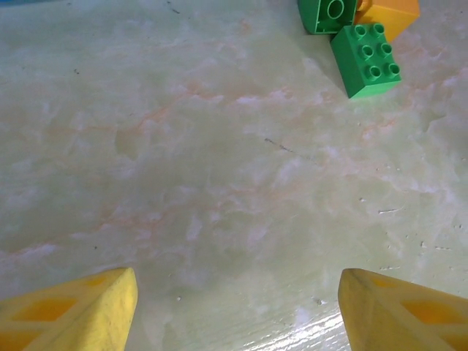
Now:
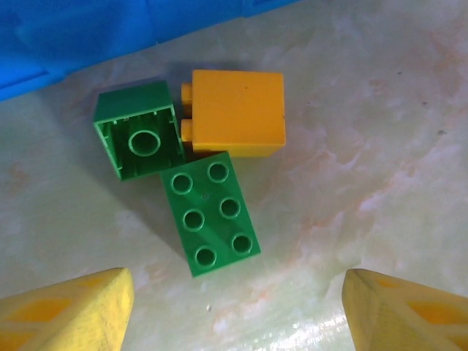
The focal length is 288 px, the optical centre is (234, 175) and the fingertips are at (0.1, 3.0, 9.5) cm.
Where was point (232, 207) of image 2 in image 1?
[387, 49]
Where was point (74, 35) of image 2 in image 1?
out of view
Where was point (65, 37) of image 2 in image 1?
out of view
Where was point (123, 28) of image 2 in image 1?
out of view
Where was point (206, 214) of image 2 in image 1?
[374, 49]
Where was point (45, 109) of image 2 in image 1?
out of view
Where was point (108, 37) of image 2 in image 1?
out of view
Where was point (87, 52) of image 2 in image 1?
out of view
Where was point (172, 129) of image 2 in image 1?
[354, 1]
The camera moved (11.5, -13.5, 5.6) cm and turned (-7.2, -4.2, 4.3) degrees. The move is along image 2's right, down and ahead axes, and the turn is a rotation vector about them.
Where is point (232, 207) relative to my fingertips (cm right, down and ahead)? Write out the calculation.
Same point in image 1: (387, 49)
Lens distortion: small
With the camera's turn undone = (387, 49) rotated by (7.2, 4.2, -4.3) degrees = (415, -17)
Shift in y = -17 - 207 = -224 px
Pixels from centre = -17 - 175 = -192 px
Depth = (focal length × move down - pixels from centre × move ahead) / shift = (288 × (-13.5) - (-192) × 5.6) / (-224) = (-3888 - (-1075.2)) / (-224) = -2812.8 / (-224) = 12.6 cm
Right of the camera = (x - centre x) × depth / focal length = (232 - 234) × 12.6 / 288 = -0.1 cm
Down from the camera = (y - centre y) × depth / focal length = (207 - 175) × 12.6 / 288 = 1.4 cm
From the fingertips = (right, down, depth) - fingertips = (-0.1, 1.4, 12.6) - (0.1, 3.0, 9.5) = (-0.2, -1.6, 3.1) cm
Between the fingers? no
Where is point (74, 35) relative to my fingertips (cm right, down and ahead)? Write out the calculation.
Same point in image 1: out of view, so can't triangulate
Depth by eye ≈ 10.0 cm
Right of the camera = (x - centre x) × depth / focal length = (74 - 234) × 10.0 / 288 = -5.6 cm
Down from the camera = (y - centre y) × depth / focal length = (35 - 175) × 10.0 / 288 = -4.9 cm
From the fingertips = (right, down, depth) - fingertips = (-5.6, -4.9, 10.0) - (0.1, 3.0, 9.5) = (-5.7, -7.9, 0.5) cm
Between the fingers? no
